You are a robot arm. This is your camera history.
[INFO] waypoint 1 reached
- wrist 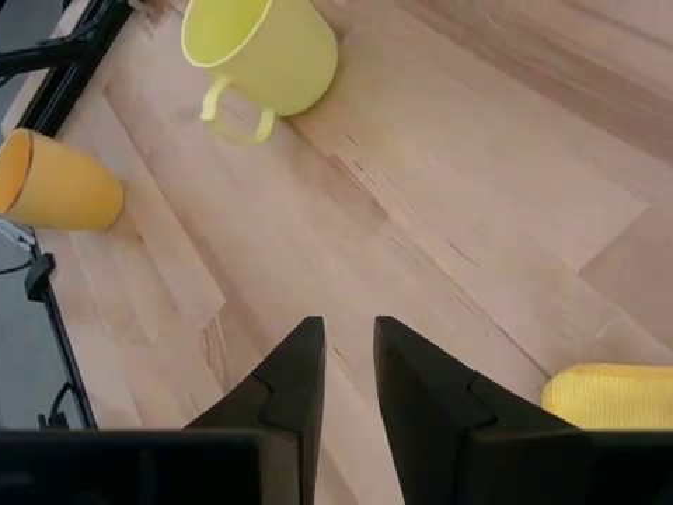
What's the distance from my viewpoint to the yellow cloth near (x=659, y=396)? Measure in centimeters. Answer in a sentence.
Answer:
The camera is 20.2 cm from the yellow cloth near (x=659, y=396).
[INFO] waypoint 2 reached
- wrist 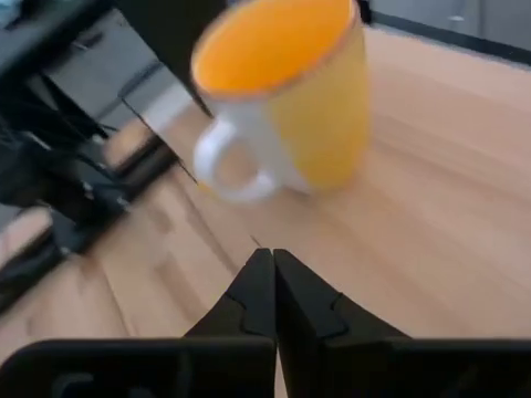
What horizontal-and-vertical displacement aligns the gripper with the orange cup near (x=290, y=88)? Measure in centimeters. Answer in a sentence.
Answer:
The move is 1.1 cm right and 4.6 cm up.
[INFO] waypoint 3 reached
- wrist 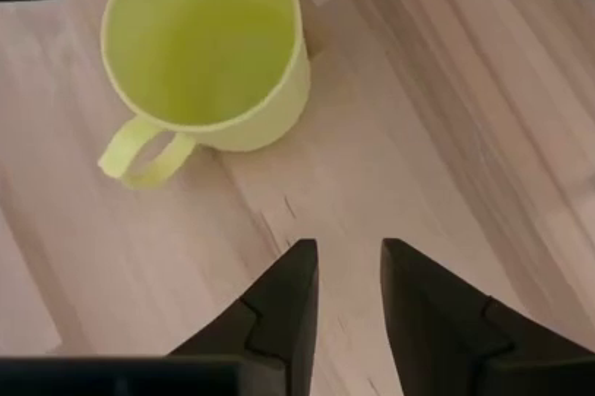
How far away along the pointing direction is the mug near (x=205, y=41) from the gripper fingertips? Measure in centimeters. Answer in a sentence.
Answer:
I'd say 19.5 cm.
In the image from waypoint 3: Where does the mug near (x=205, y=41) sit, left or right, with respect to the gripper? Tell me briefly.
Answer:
Confirmed: left.
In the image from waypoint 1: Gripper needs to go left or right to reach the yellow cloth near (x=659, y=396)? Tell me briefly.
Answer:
The yellow cloth near (x=659, y=396)? right.
